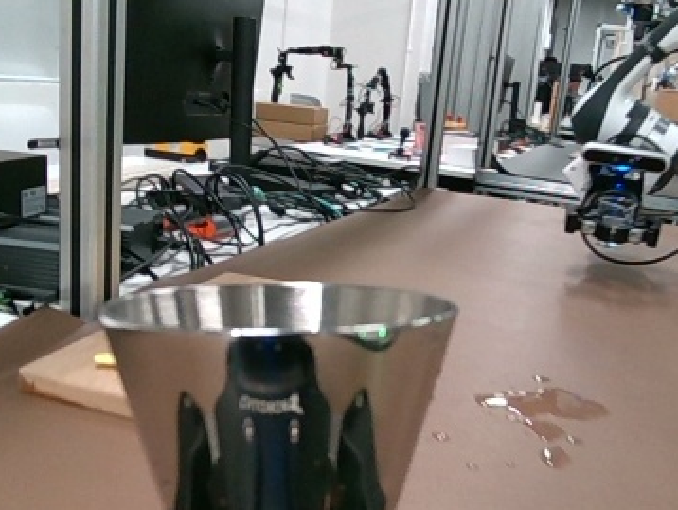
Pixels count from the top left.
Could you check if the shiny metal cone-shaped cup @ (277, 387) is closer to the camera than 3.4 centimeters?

nope

